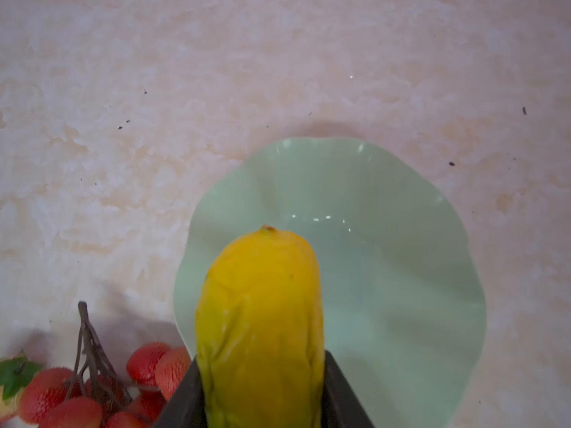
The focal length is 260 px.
How far is the spot at pixel column 294, row 95 to the spot at pixel column 132, row 179 in cm? Round it. Reply in plain English.
=> The spot at pixel column 132, row 179 lies at a distance from the spot at pixel column 294, row 95 of about 21 centimeters.
i need the depth for the spot at pixel column 125, row 75
(Unit: cm) Round it. Reply in plain English.
=> The distance between the lens and the spot at pixel column 125, row 75 is 31 centimeters.
distance the spot at pixel column 283, row 226 and the spot at pixel column 556, row 221
(Unit: cm) Round it. Reply in plain English.
=> As the crow flies, the spot at pixel column 283, row 226 to the spot at pixel column 556, row 221 is 26 centimeters.
Measured from the camera, is the spot at pixel column 294, row 95 farther than the spot at pixel column 283, row 226? Return a boolean.
=> True
